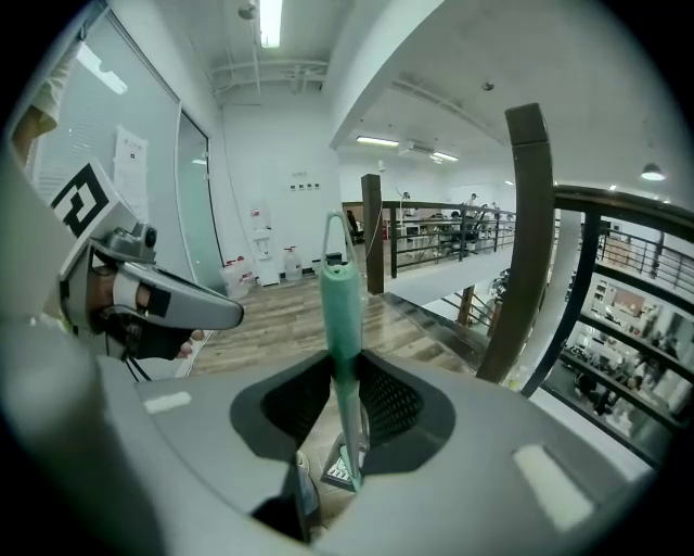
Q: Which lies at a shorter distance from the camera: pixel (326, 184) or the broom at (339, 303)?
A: broom at (339, 303)
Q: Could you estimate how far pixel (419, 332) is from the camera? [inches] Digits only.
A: 46.7
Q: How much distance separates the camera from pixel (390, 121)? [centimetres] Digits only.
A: 334.4
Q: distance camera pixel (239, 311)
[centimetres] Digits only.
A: 12.9
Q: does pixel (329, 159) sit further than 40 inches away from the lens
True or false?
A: True.
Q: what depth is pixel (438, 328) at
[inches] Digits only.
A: 47.2
